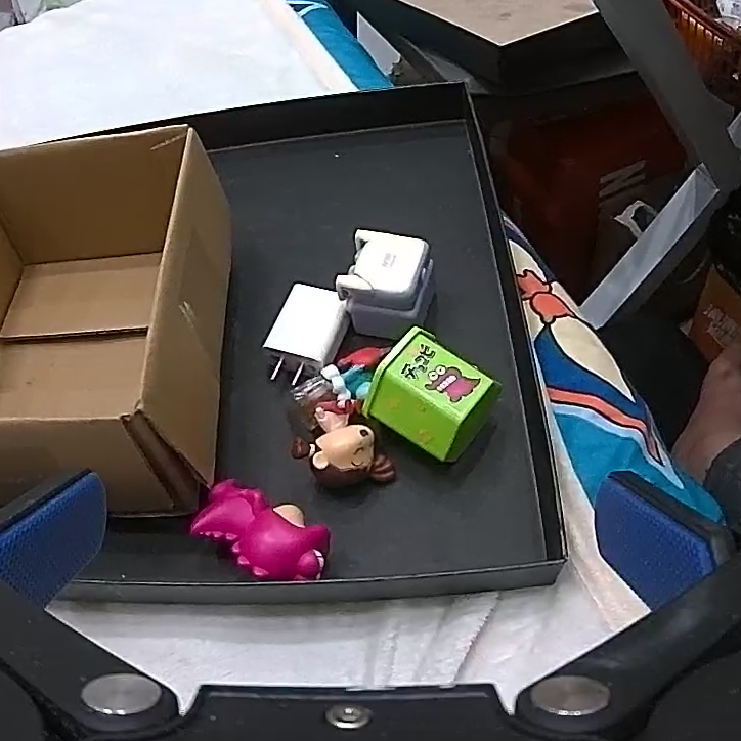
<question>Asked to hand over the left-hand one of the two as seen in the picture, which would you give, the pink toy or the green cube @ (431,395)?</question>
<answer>The pink toy.</answer>
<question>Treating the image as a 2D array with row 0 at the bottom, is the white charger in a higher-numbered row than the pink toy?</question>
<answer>Yes.</answer>
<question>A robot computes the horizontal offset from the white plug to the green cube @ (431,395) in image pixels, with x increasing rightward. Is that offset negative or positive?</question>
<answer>Positive.</answer>
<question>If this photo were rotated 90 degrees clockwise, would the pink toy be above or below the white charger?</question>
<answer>Above.</answer>
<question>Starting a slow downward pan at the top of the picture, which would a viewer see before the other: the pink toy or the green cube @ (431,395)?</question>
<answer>The green cube.</answer>
